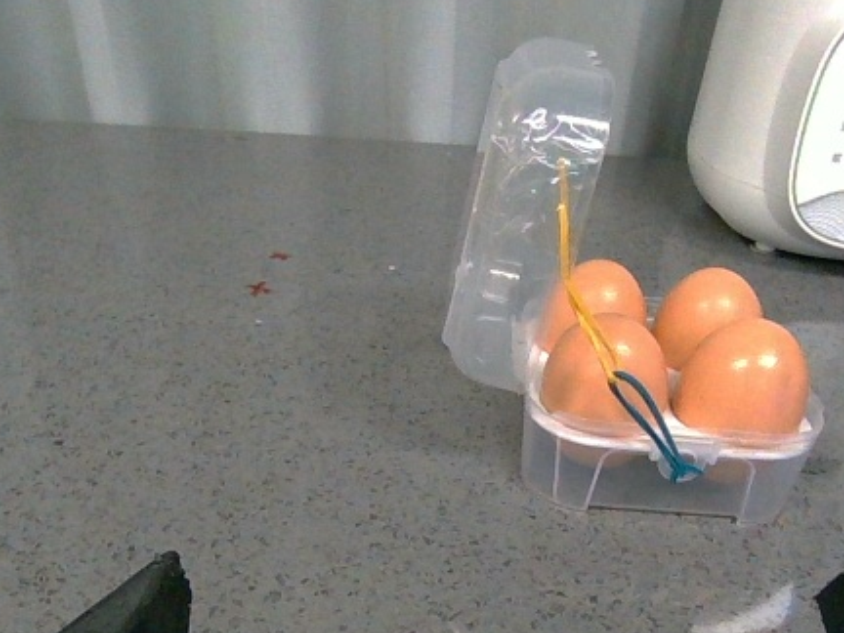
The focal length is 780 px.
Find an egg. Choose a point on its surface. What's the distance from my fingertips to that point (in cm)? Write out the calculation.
Where the fingertips would meet: pixel (504, 582), depth: about 10.2 cm
Egg: pixel (747, 376), depth: about 24.9 cm
Ahead = object depth - fingertip depth = 24.9 - 10.2 = 14.7 cm
Right of the fingertips: about 9.1 cm
Down from the fingertips: about -3.5 cm
Straight-line distance = sqrt(ahead^2 + right^2 + down^2) = sqrt(14.7^2 + 9.1^2 + (-3.5)^2) = 17.6 cm
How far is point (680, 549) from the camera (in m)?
0.26
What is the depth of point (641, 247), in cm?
50.2
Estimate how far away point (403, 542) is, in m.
0.25
